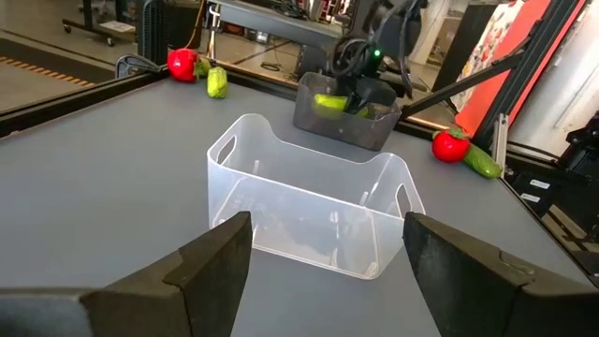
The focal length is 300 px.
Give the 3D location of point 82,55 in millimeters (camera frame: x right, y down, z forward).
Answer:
(-2317, -1226, 3167)

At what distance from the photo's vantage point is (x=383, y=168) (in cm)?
37.1

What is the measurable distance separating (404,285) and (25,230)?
0.345 meters

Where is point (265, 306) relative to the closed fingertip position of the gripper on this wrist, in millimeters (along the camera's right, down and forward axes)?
(-40, 92, 138)

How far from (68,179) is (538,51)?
2.734 ft

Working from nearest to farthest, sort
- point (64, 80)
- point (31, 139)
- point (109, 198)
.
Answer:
point (109, 198), point (31, 139), point (64, 80)

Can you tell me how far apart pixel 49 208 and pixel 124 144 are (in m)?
0.137

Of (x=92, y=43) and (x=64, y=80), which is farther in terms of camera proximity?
(x=92, y=43)

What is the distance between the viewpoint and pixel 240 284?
91 mm

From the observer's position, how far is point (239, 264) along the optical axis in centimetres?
9.0

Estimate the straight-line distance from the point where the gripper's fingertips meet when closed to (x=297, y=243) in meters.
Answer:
0.184

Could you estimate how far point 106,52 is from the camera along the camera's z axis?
3.411 metres

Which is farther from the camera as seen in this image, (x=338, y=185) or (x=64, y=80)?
(x=64, y=80)

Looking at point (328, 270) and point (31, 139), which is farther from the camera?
point (31, 139)

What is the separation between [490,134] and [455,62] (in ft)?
10.739

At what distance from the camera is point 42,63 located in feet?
9.099

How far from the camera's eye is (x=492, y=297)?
0.063 m

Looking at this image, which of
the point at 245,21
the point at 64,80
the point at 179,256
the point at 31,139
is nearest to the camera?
the point at 179,256

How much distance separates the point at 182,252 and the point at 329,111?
0.493 metres

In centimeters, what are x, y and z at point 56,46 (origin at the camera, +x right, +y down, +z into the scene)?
(-262.6, -134.2, 320.6)

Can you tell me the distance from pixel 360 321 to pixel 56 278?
24.0cm

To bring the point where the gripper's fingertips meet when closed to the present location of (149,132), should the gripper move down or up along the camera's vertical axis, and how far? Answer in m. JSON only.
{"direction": "up", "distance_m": 0.076}

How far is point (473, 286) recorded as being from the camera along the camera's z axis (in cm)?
6.9

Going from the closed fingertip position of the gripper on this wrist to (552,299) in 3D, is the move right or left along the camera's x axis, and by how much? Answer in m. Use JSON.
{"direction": "right", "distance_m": 0.032}

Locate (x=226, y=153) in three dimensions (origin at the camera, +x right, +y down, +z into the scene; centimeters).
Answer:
(-8.1, -1.9, 32.5)

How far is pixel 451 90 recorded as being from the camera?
2.267 ft

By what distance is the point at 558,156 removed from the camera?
0.759 m
